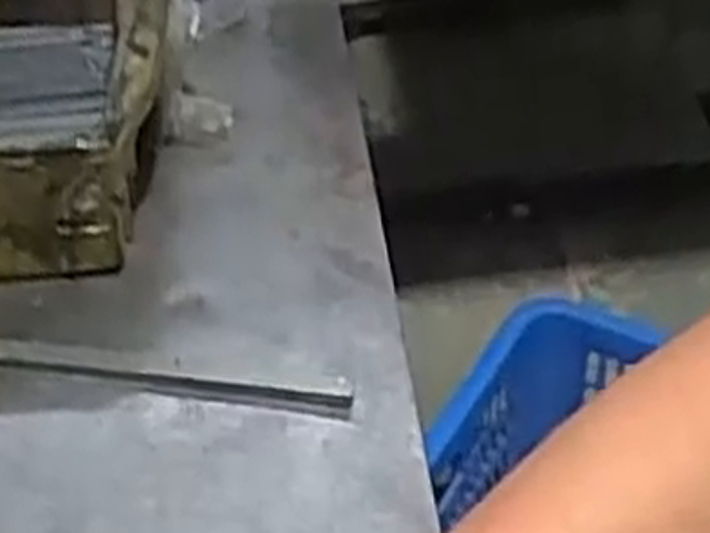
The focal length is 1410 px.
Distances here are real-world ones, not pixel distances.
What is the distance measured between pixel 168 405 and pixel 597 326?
66.4 cm

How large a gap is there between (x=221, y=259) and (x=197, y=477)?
4.49 inches

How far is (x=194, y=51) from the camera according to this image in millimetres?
667

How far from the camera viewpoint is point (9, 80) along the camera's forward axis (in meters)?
0.64

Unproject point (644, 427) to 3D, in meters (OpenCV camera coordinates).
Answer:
(0.084, 0.047, 0.421)

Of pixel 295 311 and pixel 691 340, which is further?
pixel 295 311

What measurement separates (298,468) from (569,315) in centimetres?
64.1

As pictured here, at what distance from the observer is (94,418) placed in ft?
1.77

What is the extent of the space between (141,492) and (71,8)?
0.891 feet

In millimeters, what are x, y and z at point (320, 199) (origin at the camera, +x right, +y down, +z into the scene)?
(-15, -30, 633)

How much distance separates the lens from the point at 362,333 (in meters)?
0.57

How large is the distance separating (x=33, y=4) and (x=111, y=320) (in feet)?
0.65

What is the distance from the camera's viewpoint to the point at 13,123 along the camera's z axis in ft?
2.06

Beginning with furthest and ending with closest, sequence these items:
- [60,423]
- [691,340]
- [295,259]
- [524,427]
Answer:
[524,427]
[295,259]
[60,423]
[691,340]

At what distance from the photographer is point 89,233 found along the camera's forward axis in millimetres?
579

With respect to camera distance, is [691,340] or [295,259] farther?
[295,259]

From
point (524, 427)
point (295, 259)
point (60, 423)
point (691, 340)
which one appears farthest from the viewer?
point (524, 427)

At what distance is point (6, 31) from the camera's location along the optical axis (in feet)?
2.16

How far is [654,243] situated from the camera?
1.55 metres

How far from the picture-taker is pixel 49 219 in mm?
570

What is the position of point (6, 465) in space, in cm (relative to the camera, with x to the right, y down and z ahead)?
(-13.3, 7.6, 52.8)

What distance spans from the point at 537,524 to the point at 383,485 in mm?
123

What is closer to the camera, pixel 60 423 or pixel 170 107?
pixel 60 423
